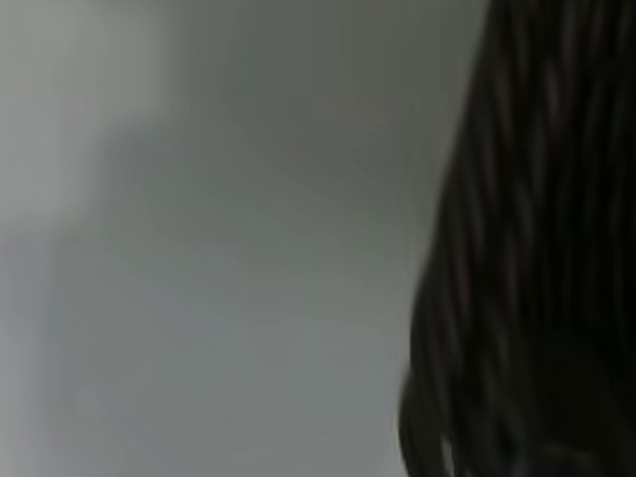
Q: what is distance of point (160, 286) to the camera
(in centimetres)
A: 32.7 cm
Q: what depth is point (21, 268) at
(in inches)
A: 12.8 in
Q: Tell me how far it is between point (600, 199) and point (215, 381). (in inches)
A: 3.9 in
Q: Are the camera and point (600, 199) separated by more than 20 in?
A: no
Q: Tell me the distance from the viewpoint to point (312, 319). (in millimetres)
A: 329 mm
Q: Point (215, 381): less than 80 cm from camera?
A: yes
